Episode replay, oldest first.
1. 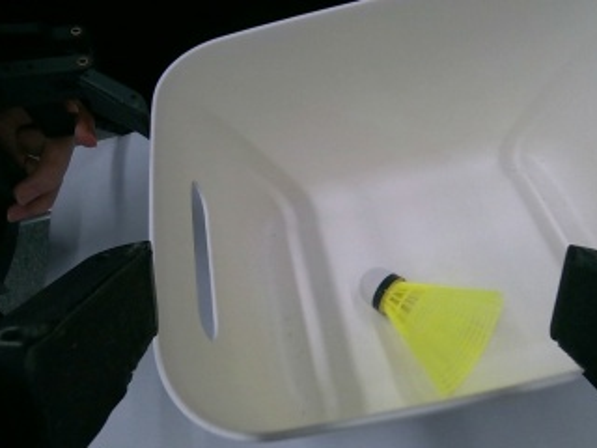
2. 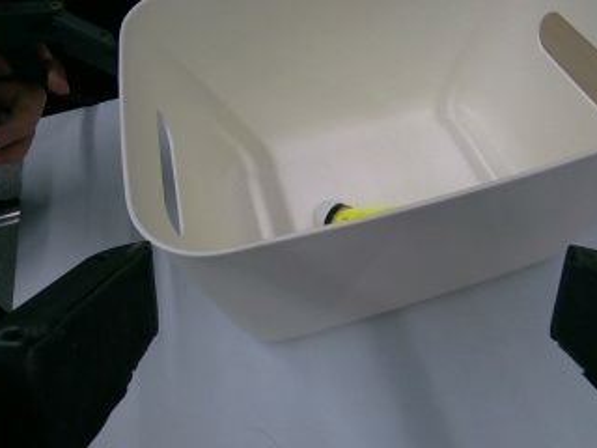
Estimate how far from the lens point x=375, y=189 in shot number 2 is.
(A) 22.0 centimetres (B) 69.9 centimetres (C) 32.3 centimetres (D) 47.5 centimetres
(C) 32.3 centimetres
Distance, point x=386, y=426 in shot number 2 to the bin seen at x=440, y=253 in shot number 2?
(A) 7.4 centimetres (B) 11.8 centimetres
(B) 11.8 centimetres
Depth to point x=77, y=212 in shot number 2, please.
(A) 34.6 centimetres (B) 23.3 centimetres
(A) 34.6 centimetres
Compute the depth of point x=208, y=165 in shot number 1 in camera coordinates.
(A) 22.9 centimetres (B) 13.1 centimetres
(A) 22.9 centimetres
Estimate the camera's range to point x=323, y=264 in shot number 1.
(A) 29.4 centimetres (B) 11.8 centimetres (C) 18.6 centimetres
(A) 29.4 centimetres
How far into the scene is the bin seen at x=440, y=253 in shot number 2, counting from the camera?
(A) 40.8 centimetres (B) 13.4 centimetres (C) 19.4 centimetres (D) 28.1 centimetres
(C) 19.4 centimetres
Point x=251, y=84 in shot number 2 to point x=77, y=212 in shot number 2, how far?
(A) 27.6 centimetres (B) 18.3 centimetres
(B) 18.3 centimetres
